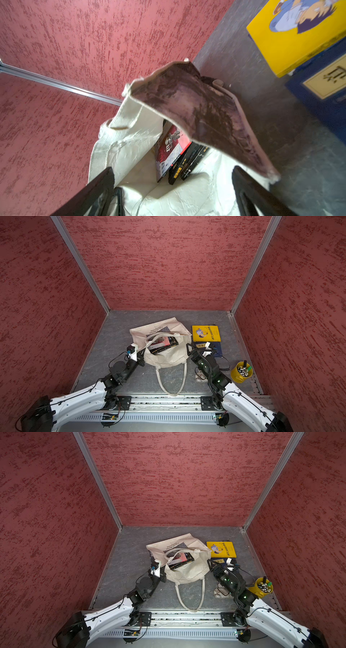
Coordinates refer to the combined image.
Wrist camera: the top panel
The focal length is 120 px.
Would the gripper have to move left or right to meet the yellow book near <299, 34>?
[A] left
[B] right
[B] right
Tell me whether the jaws would still fall short of the yellow book near <299, 34> once pushed 110 millimetres along their axis.
[A] Yes
[B] No
[A] Yes
What vertical jog, in the gripper's own frame, puts the fingertips in line with the yellow book near <299, 34>?
[A] up by 97 millimetres
[B] down by 97 millimetres
[A] up by 97 millimetres
